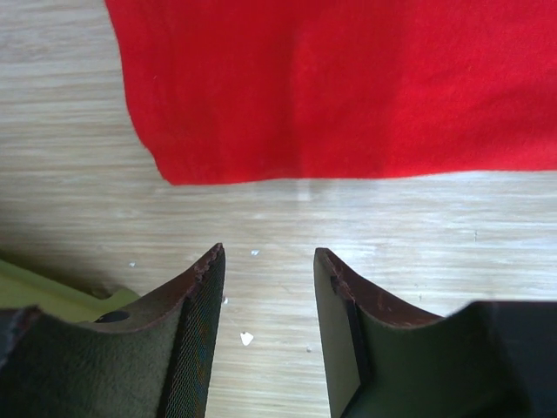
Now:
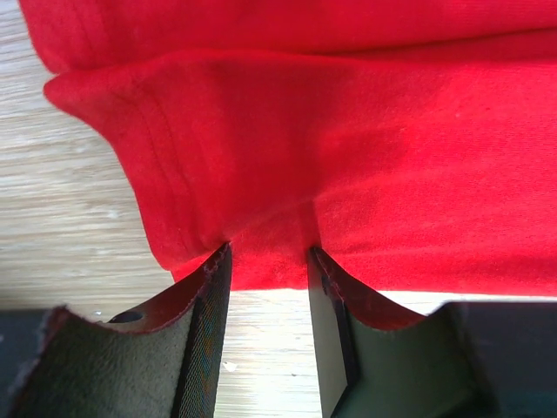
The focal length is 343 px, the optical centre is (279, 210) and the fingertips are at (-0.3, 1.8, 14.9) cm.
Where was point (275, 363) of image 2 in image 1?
[293, 336]
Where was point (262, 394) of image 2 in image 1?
[271, 377]
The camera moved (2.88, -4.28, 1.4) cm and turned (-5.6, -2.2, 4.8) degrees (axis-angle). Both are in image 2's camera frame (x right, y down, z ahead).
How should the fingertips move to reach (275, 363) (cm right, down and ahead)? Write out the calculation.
In image 1: (293, 336)
Lens distortion: small
Corrected for the turn = (293, 336) rotated by (5.6, 2.2, -4.8) degrees = (314, 297)
Shift in y = 297 − 363 = -66 px
Pixels from centre = 297 − 210 = 87 px
Depth = (focal length × move down − pixels from centre × move ahead) / shift = (343 × (-4.28) − 87 × 1.4) / (-66) = (-1468.04 − 121.8) / (-66) = -1589.84 / (-66) = 24.1 cm
Right of the camera = (x − centre x) × depth / focal length = (275 − 279) × 24.1 / 343 = -0.3 cm
Down from the camera = (y − centre y) × depth / focal length = (363 − 210) × 24.1 / 343 = 10.8 cm
From the fingertips = (right, down, depth) − fingertips = (-0.3, 10.8, 24.1) − (-0.3, 1.8, 14.9) = (0.0, 9.0, 9.2) cm
Is that point where the fingertips would close? no
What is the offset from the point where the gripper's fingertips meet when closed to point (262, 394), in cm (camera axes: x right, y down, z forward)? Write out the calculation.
In image 1: (271, 377)
Lens distortion: small
Corrected for the turn = (271, 377) rotated by (5.6, 2.2, -4.8) degrees = (296, 337)
Shift in y = 337 − 394 = -57 px
Pixels from centre = 337 − 210 = 127 px
Depth = (focal length × move down − pixels from centre × move ahead) / shift = (343 × (-4.28) − 127 × 1.4) / (-57) = (-1468.04 − 177.8) / (-57) = -1645.84 / (-57) = 28.9 cm
Right of the camera ≈ -1.4 cm
Down from the camera ≈ 15.7 cm
From the fingertips = (right, down, depth) − fingertips = (-1.4, 15.7, 28.9) − (-0.3, 1.8, 14.9) = (-1.1, 13.9, 14.0) cm
Is that point where the fingertips would close? no
